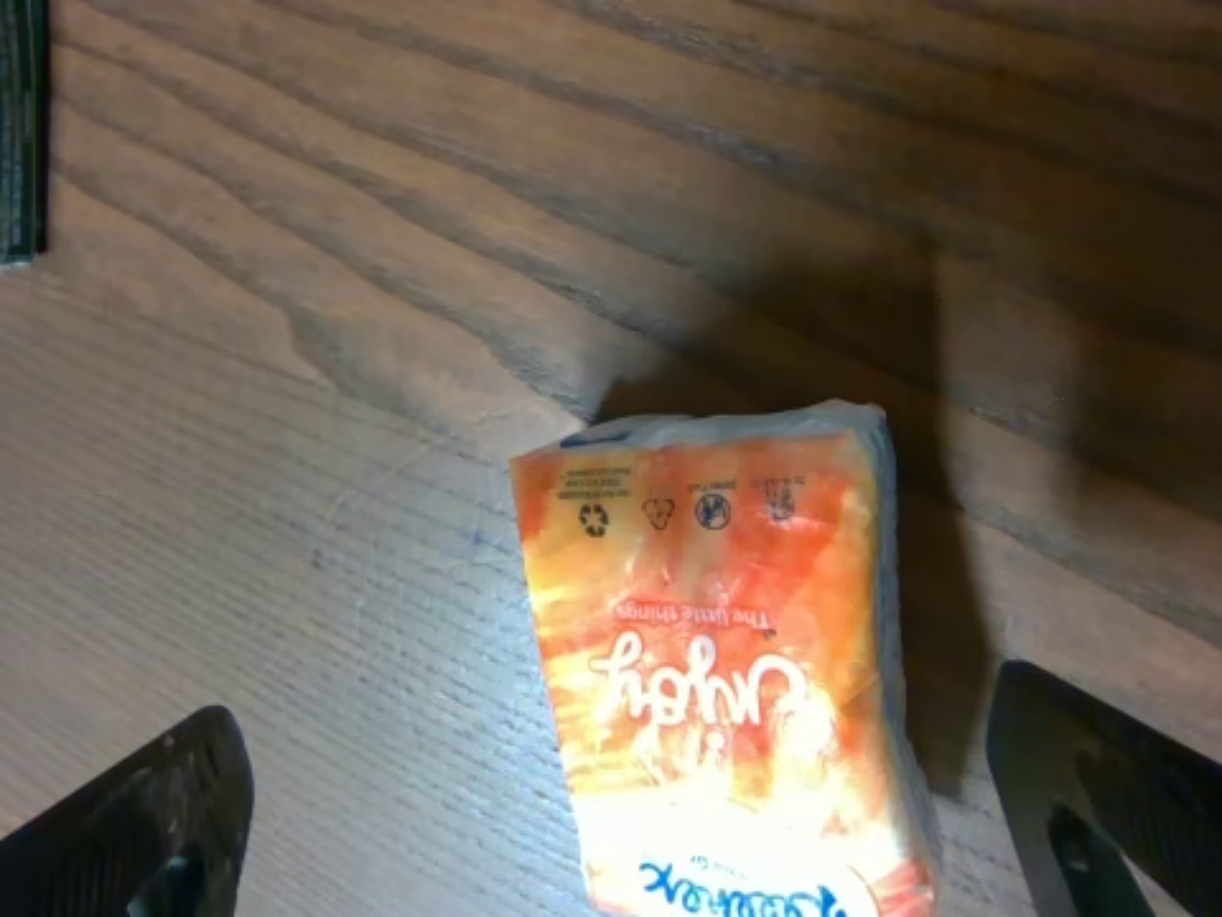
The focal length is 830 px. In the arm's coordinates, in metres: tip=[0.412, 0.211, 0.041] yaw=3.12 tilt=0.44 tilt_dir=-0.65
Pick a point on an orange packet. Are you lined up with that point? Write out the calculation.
Orange packet: pixel (706, 523)
Spot straight below the gripper: (639, 693)
Offset right in the image ≈ 0.008 m
Offset up in the image ≈ 0.025 m
Image right, in the arm's axes = (cos(yaw), sin(yaw)) = (cos(3.12), sin(3.12)) = (-1.000, 0.022)
Image up, in the arm's axes = (-sin(yaw), cos(yaw)) = (-0.022, -1.000)
Move = offset right × image right + offset up × image up = 0.008 × (-1.000, 0.022) + 0.025 × (-0.022, -1.000) = (-0.009, -0.025) m
Target = tip + move = (0.412, 0.211) + (-0.009, -0.025) = (0.403, 0.186) m
Length of the move = √((-0.009)² + (-0.025)²) = 0.027 m
Lined up (within 0.02 m)? 0.027 ≥ 0.02, so no
